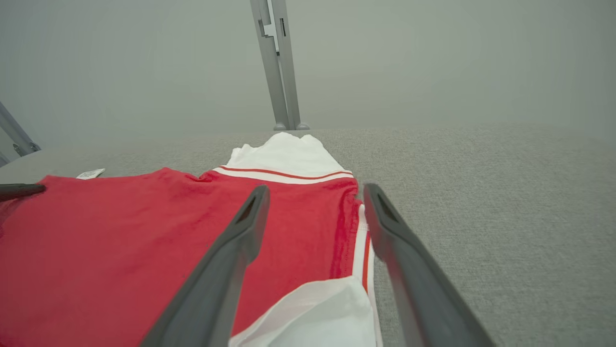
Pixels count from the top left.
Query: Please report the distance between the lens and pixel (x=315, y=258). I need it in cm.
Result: 18.2cm
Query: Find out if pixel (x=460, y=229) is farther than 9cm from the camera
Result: yes
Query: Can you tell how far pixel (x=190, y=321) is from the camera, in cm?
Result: 5.5cm
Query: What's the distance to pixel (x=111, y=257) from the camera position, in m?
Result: 0.206m
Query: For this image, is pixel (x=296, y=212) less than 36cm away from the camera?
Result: yes
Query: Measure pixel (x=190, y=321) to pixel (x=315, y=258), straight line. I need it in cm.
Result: 13.5cm
